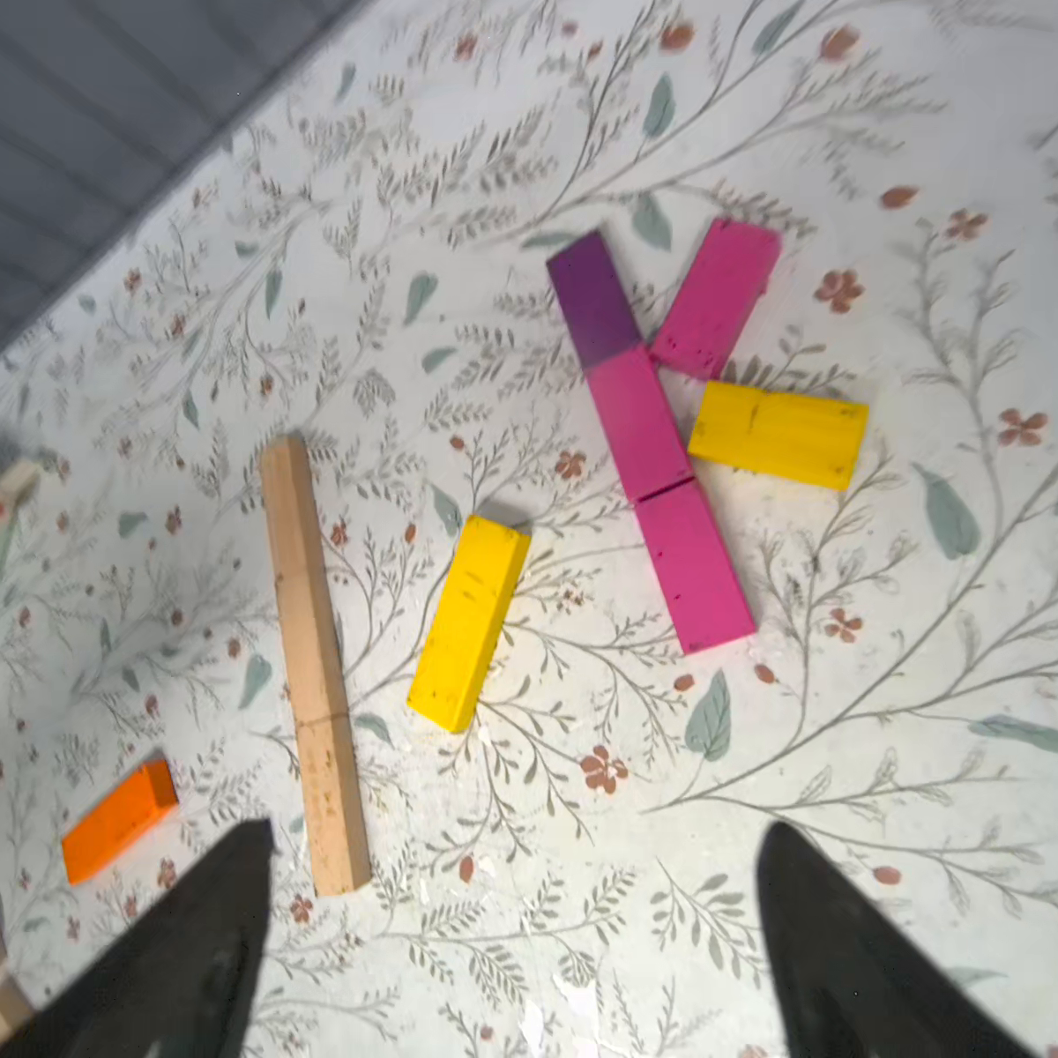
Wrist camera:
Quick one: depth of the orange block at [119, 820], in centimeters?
Around 35.8 centimeters
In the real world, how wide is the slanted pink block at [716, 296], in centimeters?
Around 3.1 centimeters
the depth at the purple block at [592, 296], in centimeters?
Around 27.3 centimeters
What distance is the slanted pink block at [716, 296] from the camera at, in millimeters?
Around 248 millimeters
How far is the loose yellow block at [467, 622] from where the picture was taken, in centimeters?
Around 27.6 centimeters
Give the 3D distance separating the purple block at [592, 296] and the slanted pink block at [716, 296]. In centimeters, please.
Around 5.6 centimeters
